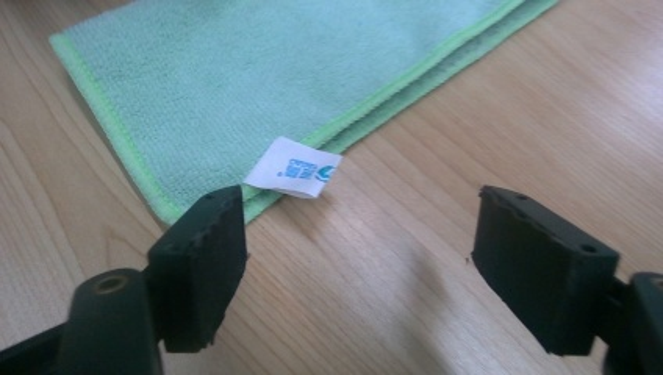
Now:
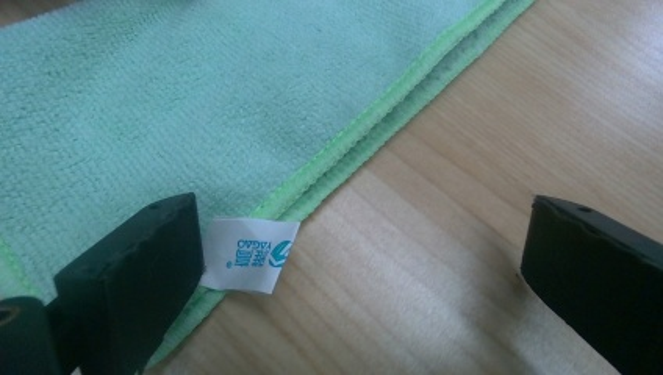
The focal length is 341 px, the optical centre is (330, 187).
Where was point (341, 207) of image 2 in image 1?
[362, 154]
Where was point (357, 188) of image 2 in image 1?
[375, 143]
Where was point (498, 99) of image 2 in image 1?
[489, 91]
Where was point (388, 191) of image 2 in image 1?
[397, 147]
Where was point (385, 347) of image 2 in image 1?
[384, 248]
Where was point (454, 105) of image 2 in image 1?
[454, 92]
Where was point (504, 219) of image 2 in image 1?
[481, 175]
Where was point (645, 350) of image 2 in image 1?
on the gripper
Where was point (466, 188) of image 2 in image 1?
[456, 151]
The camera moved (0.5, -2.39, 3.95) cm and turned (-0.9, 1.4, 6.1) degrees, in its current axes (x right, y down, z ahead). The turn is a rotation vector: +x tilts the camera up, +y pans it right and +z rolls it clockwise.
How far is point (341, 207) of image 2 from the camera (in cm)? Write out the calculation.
Match in image 1: (362, 154)
Lens distortion: small
Corrected for the turn = (362, 154) rotated by (0.9, -1.4, -6.1) degrees = (350, 146)
Shift in y = 146 − 207 = -61 px
Pixels from centre = 146 − 187 = -41 px
Depth = (focal length × move down − pixels from centre × move ahead) ÷ shift = (341 × (-2.39) − (-41) × 3.95) ÷ (-61) = (-814.99 − (-161.95)) ÷ (-61) = -653.04 ÷ (-61) = 10.7 cm
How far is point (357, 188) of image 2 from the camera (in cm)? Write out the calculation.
Match in image 1: (375, 143)
Lens distortion: small
Corrected for the turn = (375, 143) rotated by (0.9, -1.4, -6.1) degrees = (361, 134)
Shift in y = 134 − 188 = -54 px
Pixels from centre = 134 − 187 = -53 px
Depth = (focal length × move down − pixels from centre × move ahead) ÷ shift = (341 × (-2.39) − (-53) × 3.95) ÷ (-54) = (-814.99 − (-209.35)) ÷ (-54) = -605.64 ÷ (-54) = 11.2 cm
